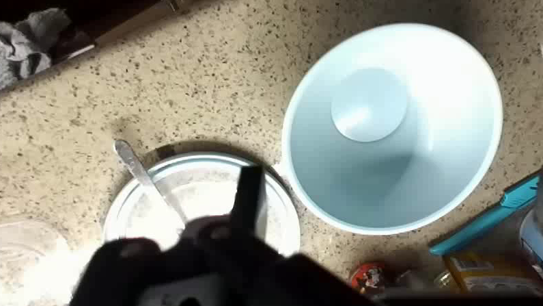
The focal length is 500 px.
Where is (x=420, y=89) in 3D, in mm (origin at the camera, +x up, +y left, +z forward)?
(60, -140, 460)

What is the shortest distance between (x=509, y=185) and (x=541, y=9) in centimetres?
18.9

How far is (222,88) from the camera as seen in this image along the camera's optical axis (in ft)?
1.479

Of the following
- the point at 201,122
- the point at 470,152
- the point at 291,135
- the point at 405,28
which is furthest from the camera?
the point at 201,122

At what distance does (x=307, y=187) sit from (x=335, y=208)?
34 millimetres

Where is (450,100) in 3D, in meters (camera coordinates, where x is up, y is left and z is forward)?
(0.048, -0.164, 0.447)

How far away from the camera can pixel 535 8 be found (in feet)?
1.466

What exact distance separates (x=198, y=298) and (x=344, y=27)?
0.361 metres

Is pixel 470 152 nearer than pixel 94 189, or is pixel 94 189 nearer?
pixel 470 152

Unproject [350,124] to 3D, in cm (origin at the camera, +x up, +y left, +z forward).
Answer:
(2.8, -7.5, 47.4)

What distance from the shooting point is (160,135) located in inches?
18.27

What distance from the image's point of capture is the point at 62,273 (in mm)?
514

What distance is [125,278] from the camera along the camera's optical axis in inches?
4.01

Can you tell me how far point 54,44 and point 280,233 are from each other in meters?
0.313

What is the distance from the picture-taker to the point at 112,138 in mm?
461

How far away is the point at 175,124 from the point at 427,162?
0.785ft

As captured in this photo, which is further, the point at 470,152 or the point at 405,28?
the point at 470,152

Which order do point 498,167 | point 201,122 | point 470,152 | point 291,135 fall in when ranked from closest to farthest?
point 291,135, point 470,152, point 201,122, point 498,167

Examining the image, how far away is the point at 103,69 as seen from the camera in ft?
1.424

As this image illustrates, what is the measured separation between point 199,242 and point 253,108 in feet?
1.157

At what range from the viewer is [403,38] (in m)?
0.388

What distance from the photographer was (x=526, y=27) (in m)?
0.454

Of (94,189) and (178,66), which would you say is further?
(94,189)
